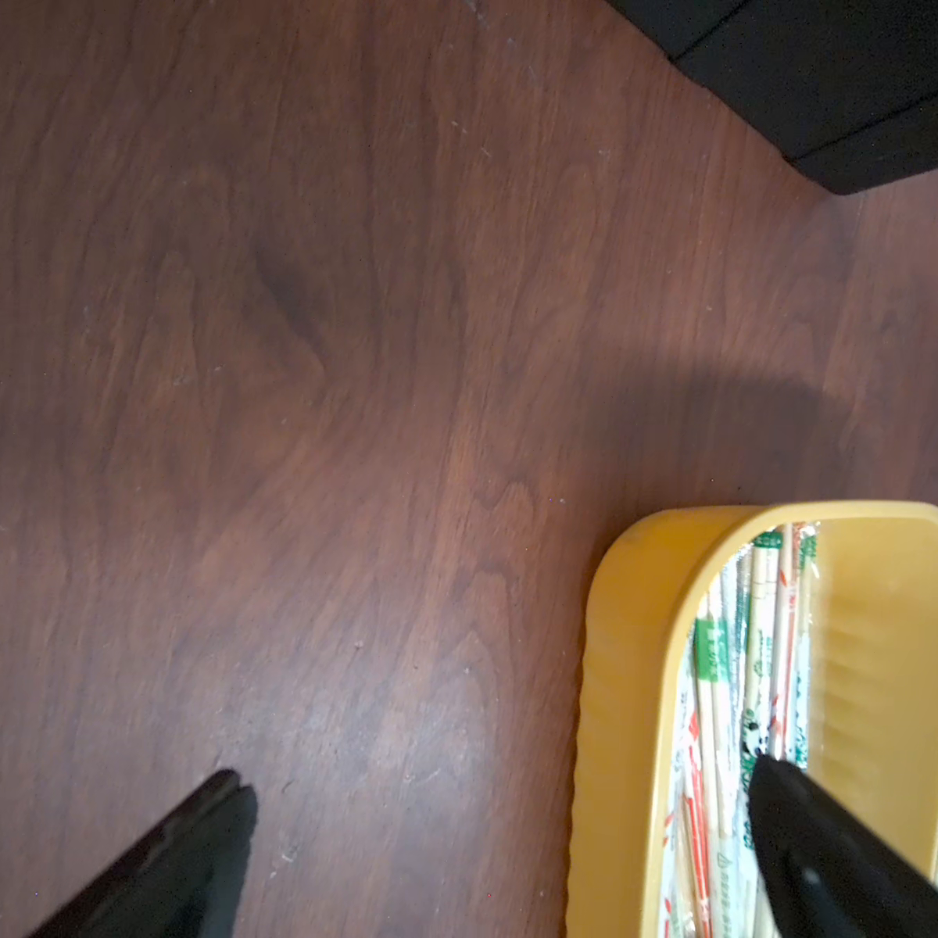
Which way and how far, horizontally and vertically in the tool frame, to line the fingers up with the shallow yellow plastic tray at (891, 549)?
right: 0.17 m; down: 0.04 m
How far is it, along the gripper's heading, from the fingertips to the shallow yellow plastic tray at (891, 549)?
about 0.13 m
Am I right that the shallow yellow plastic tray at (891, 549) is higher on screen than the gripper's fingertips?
yes
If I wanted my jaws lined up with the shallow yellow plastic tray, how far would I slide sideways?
right: 0.17 m
